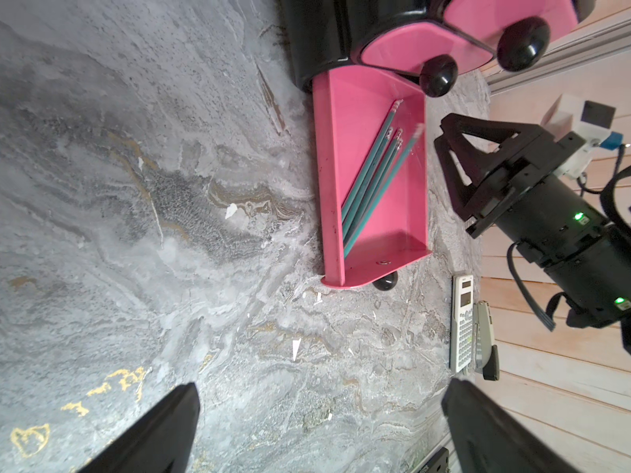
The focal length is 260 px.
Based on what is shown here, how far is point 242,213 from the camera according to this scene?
20.8 centimetres

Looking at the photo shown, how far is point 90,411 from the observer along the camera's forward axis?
150 millimetres

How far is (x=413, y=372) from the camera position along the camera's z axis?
394 millimetres

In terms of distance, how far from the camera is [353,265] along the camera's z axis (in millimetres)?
285

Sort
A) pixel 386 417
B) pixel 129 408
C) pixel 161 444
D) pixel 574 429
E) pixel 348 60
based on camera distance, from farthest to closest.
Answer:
pixel 574 429
pixel 386 417
pixel 348 60
pixel 129 408
pixel 161 444

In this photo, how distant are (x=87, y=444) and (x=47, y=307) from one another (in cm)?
7.6

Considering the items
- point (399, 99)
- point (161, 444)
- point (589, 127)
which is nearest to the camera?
point (161, 444)

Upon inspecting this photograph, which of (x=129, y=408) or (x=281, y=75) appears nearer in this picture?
(x=129, y=408)

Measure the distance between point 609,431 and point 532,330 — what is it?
7.46 inches

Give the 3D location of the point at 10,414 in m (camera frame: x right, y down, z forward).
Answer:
(-0.147, 0.080, 0.130)

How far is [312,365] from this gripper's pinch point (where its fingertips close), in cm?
17.8

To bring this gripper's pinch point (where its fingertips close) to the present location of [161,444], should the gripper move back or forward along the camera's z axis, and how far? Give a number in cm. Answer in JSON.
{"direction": "back", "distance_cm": 2.0}

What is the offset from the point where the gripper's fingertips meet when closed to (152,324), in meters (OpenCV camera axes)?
(-0.106, 0.000, 0.075)

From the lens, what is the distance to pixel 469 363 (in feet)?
1.72

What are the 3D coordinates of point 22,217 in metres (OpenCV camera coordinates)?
(-0.142, -0.009, 0.133)

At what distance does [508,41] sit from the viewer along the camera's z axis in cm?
17.8

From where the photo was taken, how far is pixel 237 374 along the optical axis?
207 millimetres

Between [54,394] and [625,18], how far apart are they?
0.90 m

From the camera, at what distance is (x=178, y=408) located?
0.08 m

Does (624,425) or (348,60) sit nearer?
(348,60)

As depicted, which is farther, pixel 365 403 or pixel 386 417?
pixel 386 417

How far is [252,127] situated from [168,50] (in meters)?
0.07

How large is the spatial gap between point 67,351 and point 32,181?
0.08 metres

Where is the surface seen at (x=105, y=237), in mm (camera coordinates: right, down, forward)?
(-119, 1, 154)

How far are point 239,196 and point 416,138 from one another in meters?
0.22

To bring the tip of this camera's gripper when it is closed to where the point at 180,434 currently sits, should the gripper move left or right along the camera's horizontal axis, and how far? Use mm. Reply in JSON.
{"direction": "left", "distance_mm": 45}

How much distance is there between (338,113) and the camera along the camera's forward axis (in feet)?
0.85
